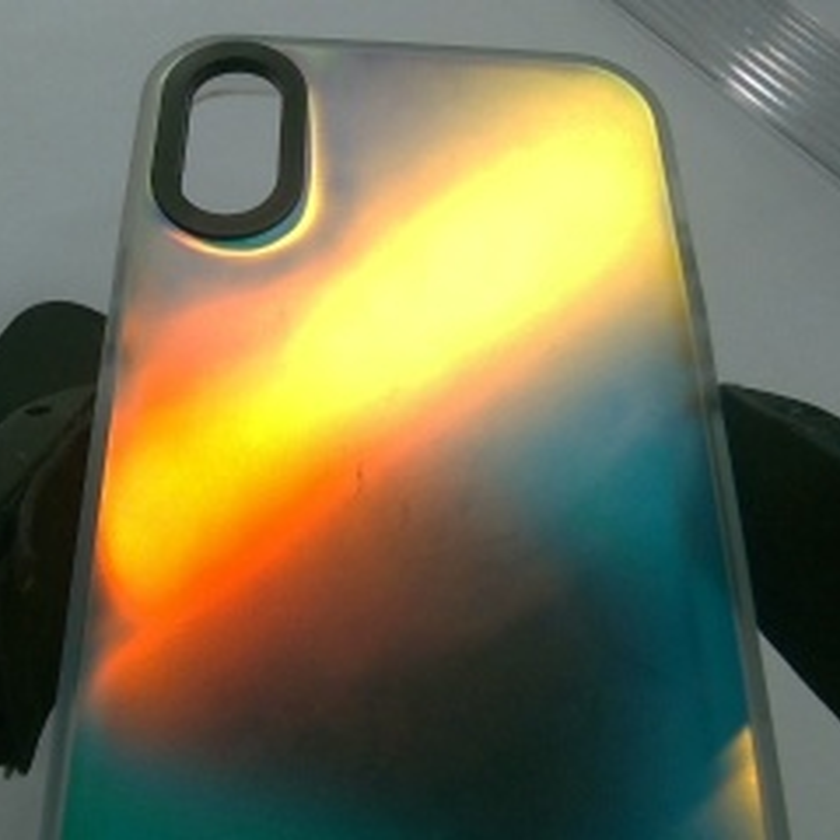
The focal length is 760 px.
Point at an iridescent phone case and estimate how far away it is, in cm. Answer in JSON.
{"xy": [414, 642], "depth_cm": 7.3}
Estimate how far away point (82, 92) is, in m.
0.227
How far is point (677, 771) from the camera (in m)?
0.071
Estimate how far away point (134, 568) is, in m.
0.076
